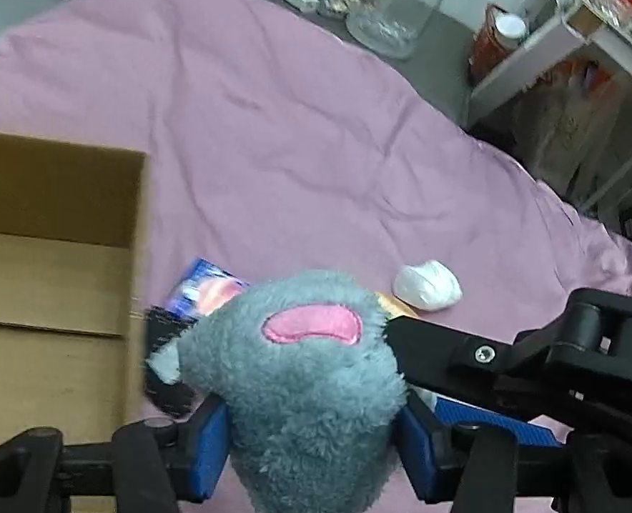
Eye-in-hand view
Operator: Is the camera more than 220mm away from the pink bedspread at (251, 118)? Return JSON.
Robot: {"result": true}
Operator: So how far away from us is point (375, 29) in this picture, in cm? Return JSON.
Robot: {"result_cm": 75.3}
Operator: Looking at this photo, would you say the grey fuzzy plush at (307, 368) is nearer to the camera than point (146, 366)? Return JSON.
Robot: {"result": true}
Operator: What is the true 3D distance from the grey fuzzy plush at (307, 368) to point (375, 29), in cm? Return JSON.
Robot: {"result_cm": 73.5}
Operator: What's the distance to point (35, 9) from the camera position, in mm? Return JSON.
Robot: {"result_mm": 1189}
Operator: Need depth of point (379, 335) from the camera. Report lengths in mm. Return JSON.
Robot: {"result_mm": 133}
